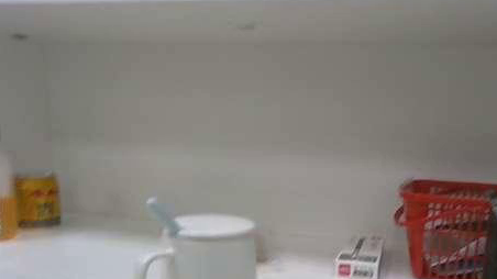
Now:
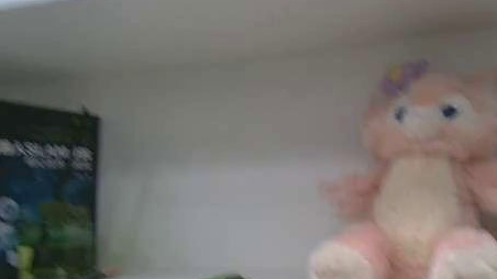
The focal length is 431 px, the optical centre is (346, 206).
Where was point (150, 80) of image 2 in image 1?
out of view
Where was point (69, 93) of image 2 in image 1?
out of view
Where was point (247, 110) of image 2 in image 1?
out of view
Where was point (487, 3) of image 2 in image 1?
out of view
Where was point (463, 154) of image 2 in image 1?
out of view
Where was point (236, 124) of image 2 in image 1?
out of view
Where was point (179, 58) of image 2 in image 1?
out of view
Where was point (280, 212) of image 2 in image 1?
out of view
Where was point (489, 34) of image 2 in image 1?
out of view
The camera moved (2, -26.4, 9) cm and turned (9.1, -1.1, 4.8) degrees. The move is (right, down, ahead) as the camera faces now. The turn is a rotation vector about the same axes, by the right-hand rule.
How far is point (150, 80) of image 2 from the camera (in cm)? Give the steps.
Match in image 1: out of view, so can't triangulate
Depth by eye ≈ 68.4 cm
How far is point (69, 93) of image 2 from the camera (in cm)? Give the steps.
Match in image 1: out of view, so can't triangulate
Depth by eye ≈ 72.4 cm
